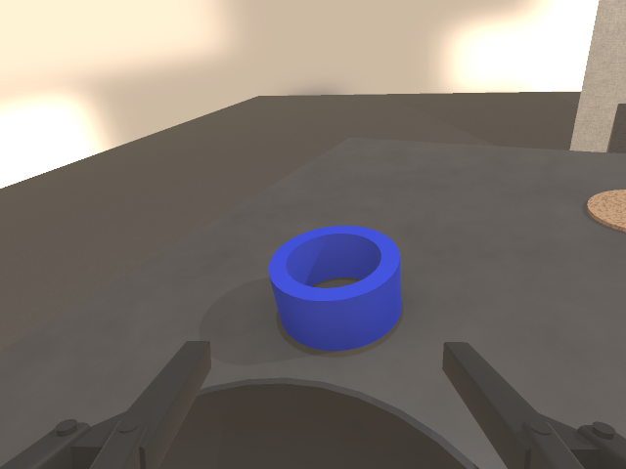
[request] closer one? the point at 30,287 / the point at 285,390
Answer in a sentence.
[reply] Between the point at 30,287 and the point at 285,390, the lens is nearest to the point at 285,390.
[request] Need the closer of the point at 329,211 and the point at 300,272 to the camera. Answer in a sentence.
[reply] Of the point at 329,211 and the point at 300,272, the shallower in depth is the point at 300,272.
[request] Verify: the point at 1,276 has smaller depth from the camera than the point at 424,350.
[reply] nope
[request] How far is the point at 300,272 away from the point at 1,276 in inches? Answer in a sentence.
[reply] distance from the point at 300,272 to the point at 1,276 is roughly 102 inches
